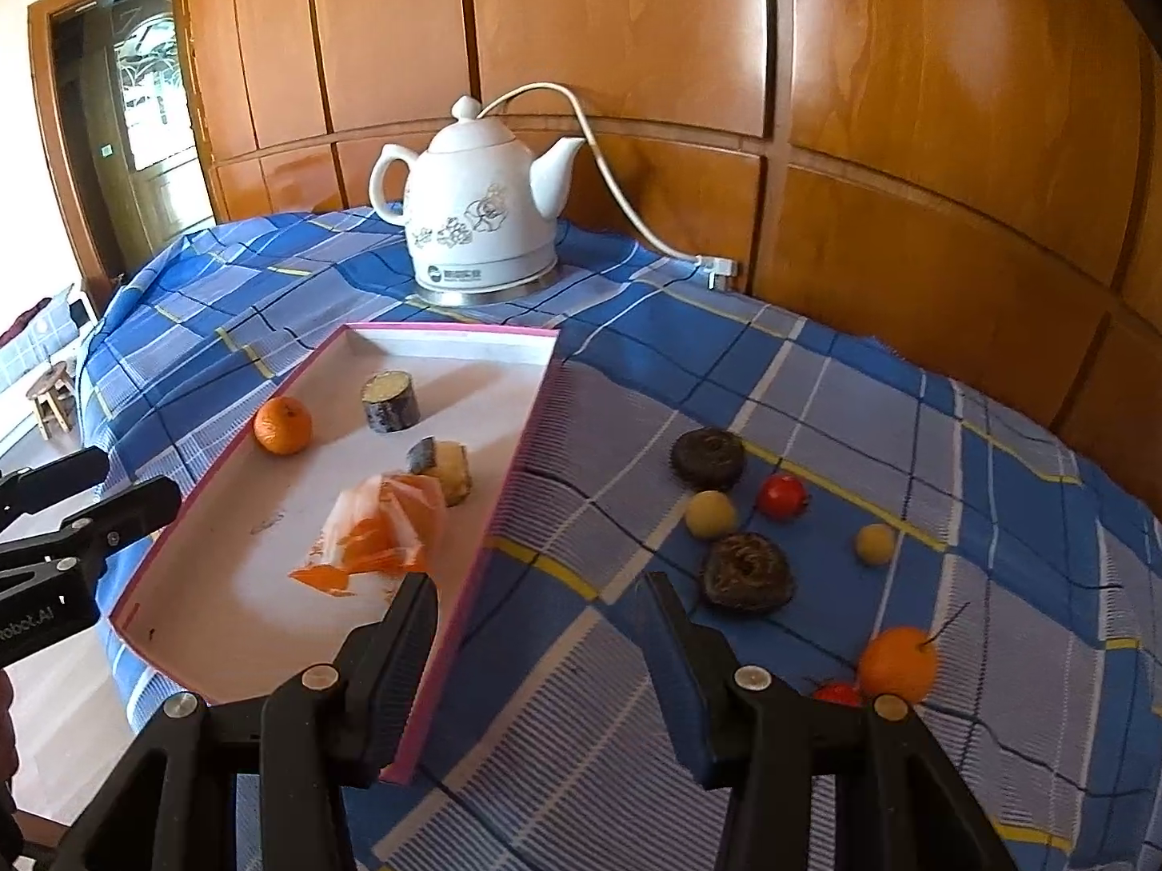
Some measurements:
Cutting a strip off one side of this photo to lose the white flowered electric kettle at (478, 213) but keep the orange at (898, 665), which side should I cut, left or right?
left
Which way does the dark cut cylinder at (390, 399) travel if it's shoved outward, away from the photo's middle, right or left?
left
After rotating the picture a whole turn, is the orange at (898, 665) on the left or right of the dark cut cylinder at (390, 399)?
right
